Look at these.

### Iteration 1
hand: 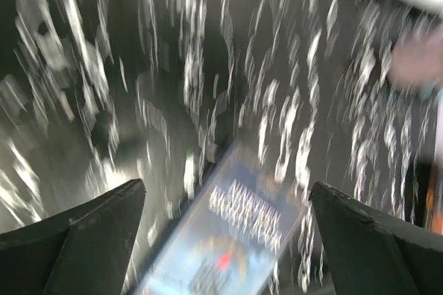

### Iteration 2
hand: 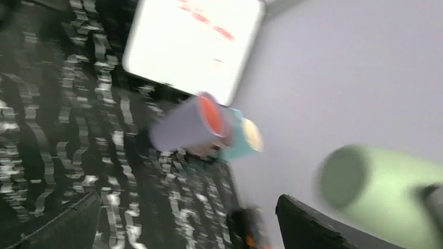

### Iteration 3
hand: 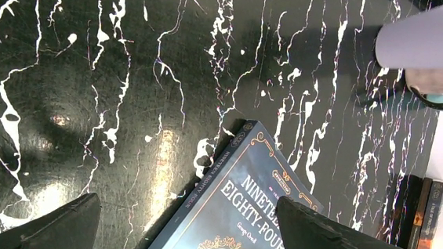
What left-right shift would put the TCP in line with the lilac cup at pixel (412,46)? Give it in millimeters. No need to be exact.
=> 278 mm to the right.
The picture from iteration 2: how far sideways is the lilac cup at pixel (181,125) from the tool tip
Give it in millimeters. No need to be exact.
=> 21 mm to the left.
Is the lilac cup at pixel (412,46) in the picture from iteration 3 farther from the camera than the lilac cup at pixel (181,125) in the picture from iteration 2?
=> No.
